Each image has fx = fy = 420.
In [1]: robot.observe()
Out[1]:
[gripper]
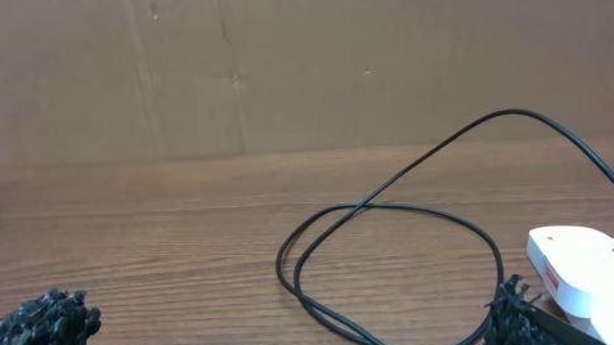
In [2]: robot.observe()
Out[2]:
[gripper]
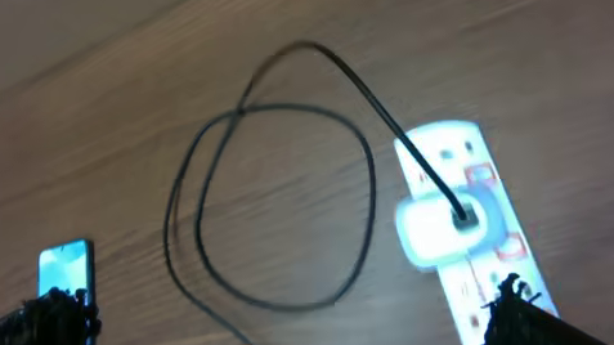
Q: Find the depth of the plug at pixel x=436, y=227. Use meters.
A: Around 0.286 m.
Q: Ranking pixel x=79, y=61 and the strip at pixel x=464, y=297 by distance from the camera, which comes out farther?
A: Farther: pixel x=79, y=61
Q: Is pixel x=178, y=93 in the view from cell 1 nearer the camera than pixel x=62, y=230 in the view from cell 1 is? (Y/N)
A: N
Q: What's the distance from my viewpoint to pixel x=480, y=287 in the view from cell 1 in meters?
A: Its depth is about 0.355 m.
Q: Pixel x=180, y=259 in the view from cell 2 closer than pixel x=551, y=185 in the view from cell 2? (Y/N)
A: N
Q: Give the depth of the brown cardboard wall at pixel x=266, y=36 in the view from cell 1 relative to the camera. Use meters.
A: Somewhere near 0.581 m.
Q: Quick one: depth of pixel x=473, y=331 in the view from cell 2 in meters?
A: Approximately 0.294 m.
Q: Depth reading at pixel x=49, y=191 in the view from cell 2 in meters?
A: Roughly 0.496 m.
